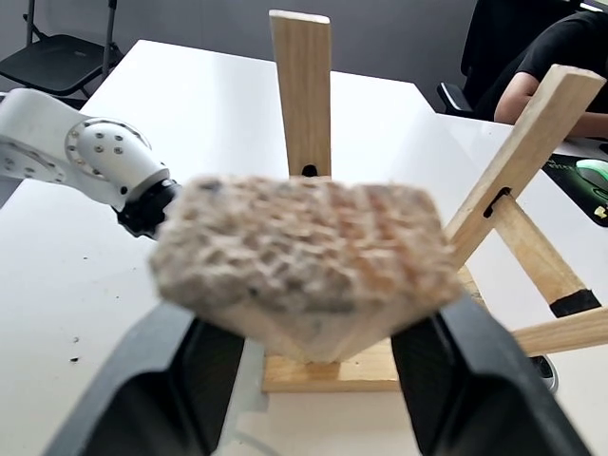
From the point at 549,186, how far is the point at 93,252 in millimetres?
710

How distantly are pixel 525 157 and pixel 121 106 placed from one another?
1.839ft

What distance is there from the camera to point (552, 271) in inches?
6.42

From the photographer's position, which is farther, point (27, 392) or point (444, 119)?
point (444, 119)

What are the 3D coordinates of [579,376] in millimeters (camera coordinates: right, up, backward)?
(273, -136, -286)

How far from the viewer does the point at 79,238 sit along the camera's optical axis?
0.986 feet

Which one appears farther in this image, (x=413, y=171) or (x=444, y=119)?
(x=444, y=119)

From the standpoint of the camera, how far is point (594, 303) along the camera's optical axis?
148mm

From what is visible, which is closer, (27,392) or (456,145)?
(27,392)

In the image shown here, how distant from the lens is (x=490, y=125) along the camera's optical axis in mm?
662

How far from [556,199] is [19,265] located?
752 mm

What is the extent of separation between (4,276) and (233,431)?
0.834 ft

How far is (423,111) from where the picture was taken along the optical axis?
654 millimetres

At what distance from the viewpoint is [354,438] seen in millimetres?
224

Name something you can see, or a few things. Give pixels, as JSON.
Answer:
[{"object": "stool leg", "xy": [299, 256]}]

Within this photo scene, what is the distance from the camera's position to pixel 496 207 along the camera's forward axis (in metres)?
0.189

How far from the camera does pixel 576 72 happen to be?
5.43 inches

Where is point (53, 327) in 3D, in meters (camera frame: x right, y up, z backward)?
(-0.215, -0.072, -0.243)
